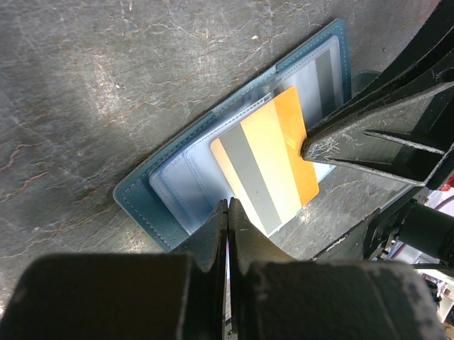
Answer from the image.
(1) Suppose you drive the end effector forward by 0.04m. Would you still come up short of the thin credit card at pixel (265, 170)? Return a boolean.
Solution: false
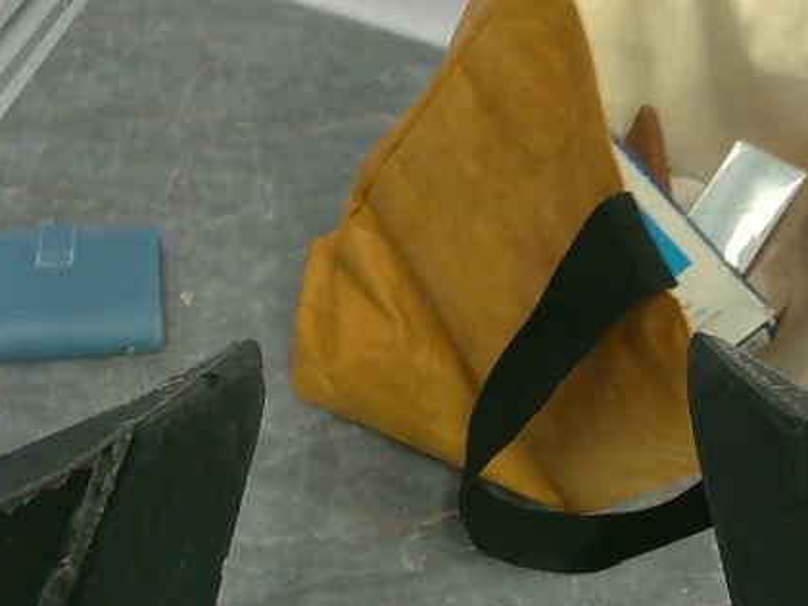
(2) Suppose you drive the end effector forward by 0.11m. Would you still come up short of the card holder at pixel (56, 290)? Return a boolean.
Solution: true
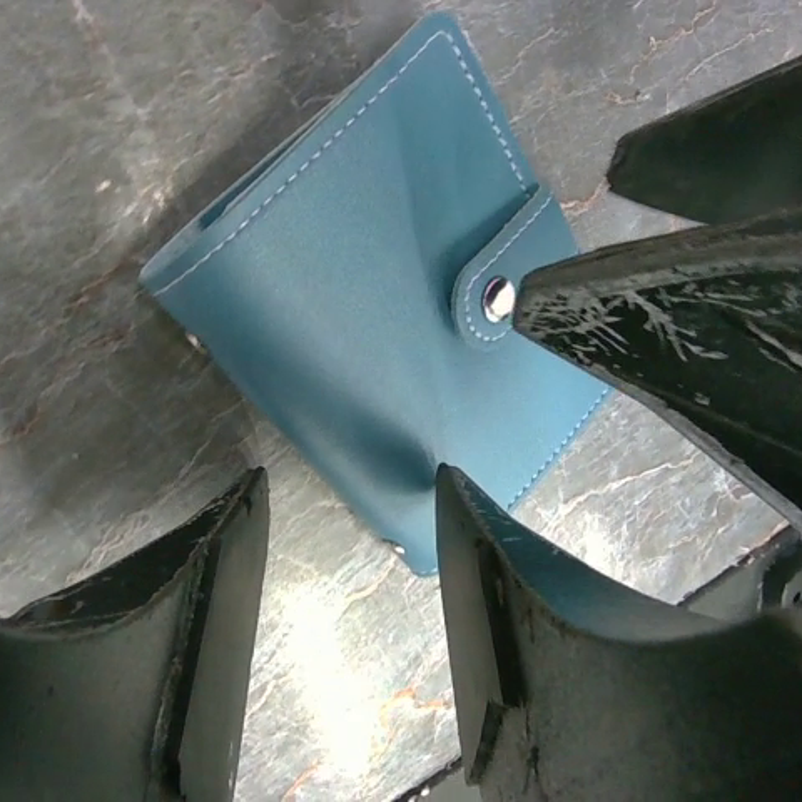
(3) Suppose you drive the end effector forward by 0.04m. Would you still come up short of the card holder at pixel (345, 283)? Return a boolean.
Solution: false
